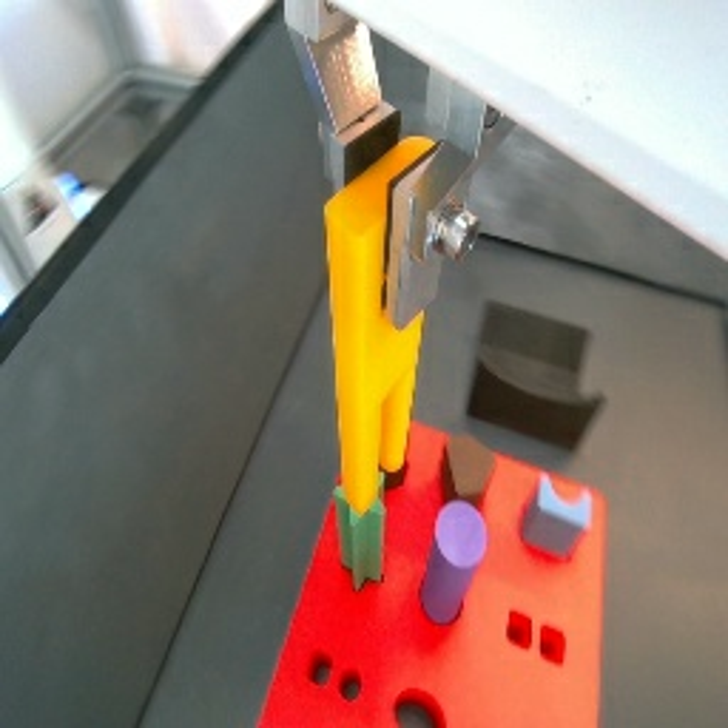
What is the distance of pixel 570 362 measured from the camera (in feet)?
1.678

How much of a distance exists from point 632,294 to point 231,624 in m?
0.562

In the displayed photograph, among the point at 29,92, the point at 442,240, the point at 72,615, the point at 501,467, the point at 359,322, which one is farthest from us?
the point at 29,92

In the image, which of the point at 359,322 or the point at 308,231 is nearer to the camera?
the point at 359,322

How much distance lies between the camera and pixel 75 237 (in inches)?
16.35

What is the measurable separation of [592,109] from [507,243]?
594 millimetres

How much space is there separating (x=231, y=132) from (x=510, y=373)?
38.6 centimetres

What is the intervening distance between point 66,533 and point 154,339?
0.143 meters

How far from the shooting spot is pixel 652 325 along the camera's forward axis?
55.0 cm

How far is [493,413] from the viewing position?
0.481 metres

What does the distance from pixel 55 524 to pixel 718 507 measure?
1.976 ft

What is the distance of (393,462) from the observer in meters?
0.249

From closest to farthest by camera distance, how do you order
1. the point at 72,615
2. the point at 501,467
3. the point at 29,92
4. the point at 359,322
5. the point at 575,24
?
1. the point at 575,24
2. the point at 359,322
3. the point at 72,615
4. the point at 501,467
5. the point at 29,92

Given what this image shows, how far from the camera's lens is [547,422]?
0.456m

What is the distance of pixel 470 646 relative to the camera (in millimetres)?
342

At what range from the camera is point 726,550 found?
1.378ft

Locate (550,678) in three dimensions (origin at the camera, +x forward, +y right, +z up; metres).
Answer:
(0.330, 0.146, -0.175)

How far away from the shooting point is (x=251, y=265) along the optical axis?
0.510 m

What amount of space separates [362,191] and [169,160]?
397 mm

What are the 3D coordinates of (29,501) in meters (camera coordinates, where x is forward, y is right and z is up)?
(0.333, -0.246, -0.076)

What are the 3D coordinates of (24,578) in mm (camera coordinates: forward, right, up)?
(324, -244, -117)

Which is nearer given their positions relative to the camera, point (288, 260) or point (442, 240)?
point (442, 240)
